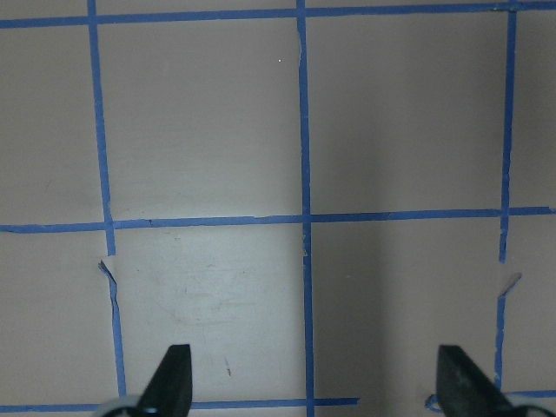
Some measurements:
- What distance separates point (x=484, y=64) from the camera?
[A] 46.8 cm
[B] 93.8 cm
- [A] 46.8 cm
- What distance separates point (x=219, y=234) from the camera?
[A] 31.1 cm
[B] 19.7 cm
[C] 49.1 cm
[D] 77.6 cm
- [C] 49.1 cm
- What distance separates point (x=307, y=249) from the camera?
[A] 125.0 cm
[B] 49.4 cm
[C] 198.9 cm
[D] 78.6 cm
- [B] 49.4 cm
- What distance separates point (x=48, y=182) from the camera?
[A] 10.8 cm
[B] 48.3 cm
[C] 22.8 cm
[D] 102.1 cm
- [B] 48.3 cm
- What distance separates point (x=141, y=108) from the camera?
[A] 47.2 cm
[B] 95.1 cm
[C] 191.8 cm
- [A] 47.2 cm
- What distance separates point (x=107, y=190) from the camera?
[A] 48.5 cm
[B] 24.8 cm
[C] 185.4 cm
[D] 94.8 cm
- [A] 48.5 cm
